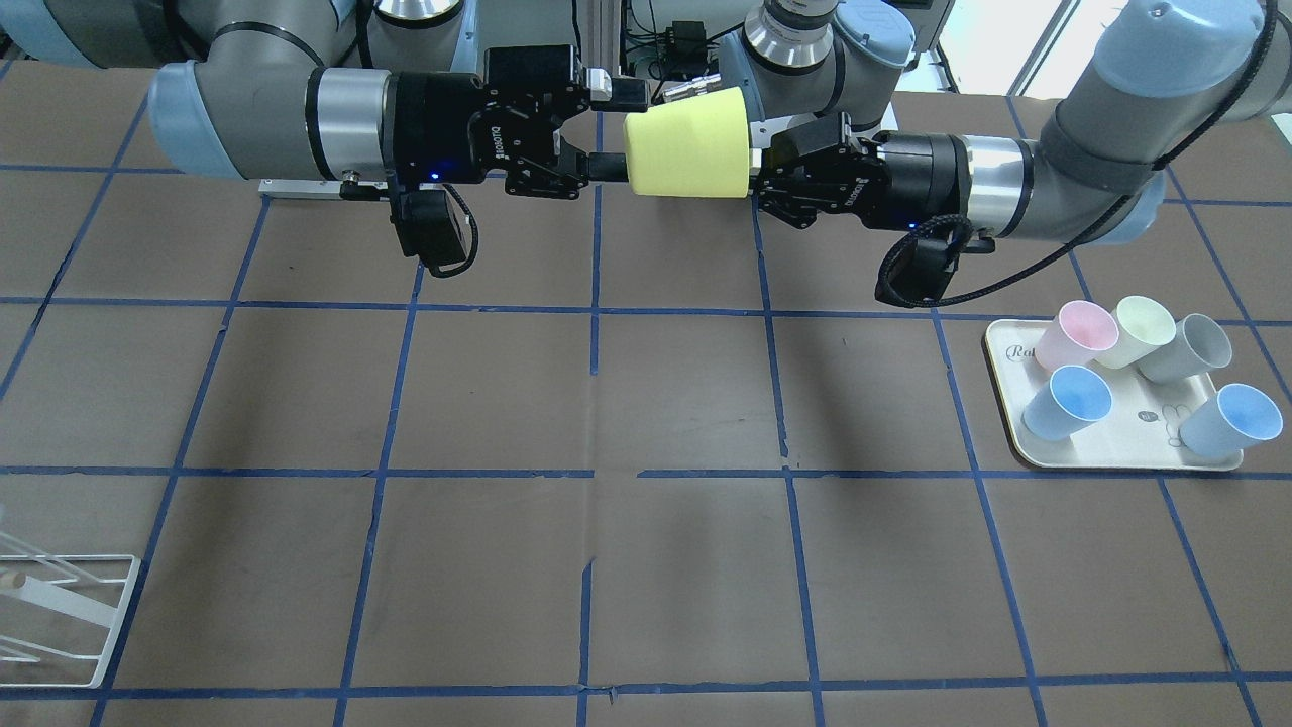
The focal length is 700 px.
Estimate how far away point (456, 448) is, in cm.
86.0
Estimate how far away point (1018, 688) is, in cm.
75.2
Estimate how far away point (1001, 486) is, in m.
0.869
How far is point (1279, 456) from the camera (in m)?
0.903
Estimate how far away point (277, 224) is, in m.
1.020
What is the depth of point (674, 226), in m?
1.046
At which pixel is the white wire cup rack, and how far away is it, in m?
(111, 616), 0.733 m
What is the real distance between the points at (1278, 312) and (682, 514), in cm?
93.6
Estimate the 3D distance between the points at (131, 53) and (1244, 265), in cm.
139.2
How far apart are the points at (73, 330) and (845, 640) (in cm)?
103.3
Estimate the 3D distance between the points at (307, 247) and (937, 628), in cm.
95.1
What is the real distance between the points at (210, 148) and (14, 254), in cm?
77.3
